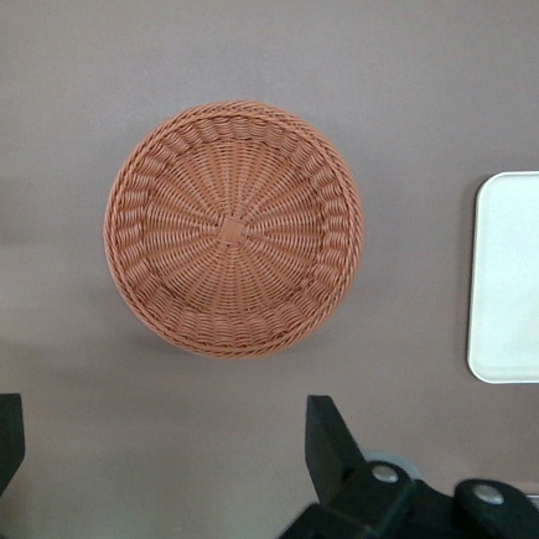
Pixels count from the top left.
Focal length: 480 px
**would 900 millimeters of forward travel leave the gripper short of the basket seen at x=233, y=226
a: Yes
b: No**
b: No

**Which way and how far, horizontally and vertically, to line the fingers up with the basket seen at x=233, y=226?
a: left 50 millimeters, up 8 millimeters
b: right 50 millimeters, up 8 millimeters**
b: right 50 millimeters, up 8 millimeters

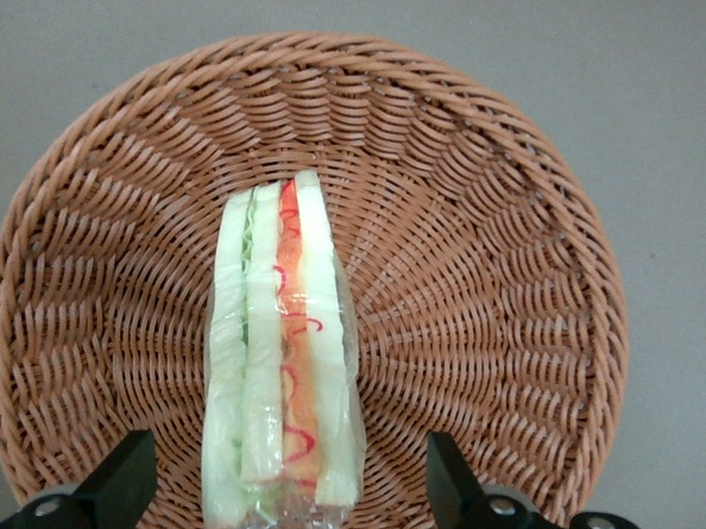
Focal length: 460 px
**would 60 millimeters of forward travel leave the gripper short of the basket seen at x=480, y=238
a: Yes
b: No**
a: Yes

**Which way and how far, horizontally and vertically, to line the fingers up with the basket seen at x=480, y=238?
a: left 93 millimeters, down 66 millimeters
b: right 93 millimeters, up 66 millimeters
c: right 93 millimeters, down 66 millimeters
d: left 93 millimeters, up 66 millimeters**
b: right 93 millimeters, up 66 millimeters

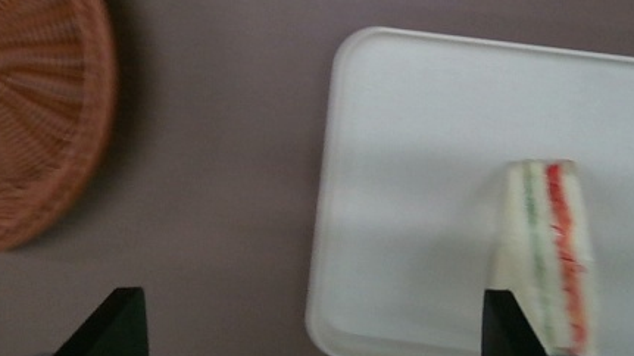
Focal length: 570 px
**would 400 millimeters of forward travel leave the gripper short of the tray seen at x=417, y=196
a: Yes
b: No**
b: No

